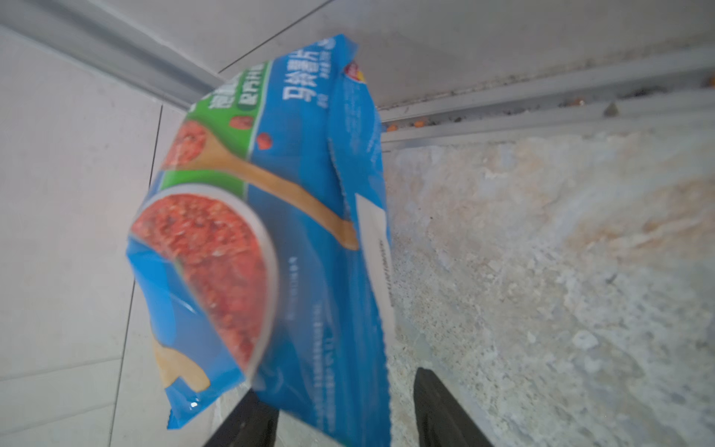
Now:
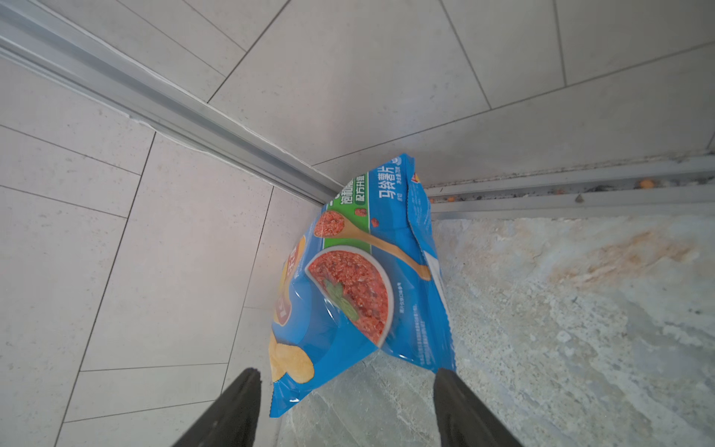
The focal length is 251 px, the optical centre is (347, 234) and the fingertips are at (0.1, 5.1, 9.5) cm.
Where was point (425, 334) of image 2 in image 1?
[330, 365]
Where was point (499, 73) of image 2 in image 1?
out of view
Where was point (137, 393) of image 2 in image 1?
out of view
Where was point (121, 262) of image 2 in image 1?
out of view
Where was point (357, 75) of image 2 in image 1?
out of view
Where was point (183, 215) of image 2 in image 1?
out of view
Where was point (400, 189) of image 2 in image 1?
[324, 88]
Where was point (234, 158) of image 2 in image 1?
[77, 54]
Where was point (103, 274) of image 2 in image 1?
out of view
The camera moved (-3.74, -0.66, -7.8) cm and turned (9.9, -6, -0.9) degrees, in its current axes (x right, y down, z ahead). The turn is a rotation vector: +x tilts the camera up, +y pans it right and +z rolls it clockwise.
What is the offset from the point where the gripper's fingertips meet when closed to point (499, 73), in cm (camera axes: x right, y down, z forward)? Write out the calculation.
Match in image 1: out of view, so can't triangulate
Depth by eye ≈ 14.2 cm
Right of the camera ≈ 8.6 cm
Down from the camera ≈ -8.5 cm
Offset = (right, down, depth) − fingertips = (8.6, -8.5, 14.2) − (0.1, 5.1, 9.5) = (8.5, -13.6, 4.7) cm
Would closing now pinch that exact spot? no
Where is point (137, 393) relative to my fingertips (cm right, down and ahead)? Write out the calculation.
Match in image 1: out of view, so can't triangulate
Depth by eye ≈ 24.2 cm
Right of the camera ≈ -20.3 cm
Down from the camera ≈ 14.2 cm
Offset = (right, down, depth) − fingertips = (-20.3, 14.2, 24.2) − (0.1, 5.1, 9.5) = (-20.4, 9.1, 14.7) cm
Would closing now pinch that exact spot? no
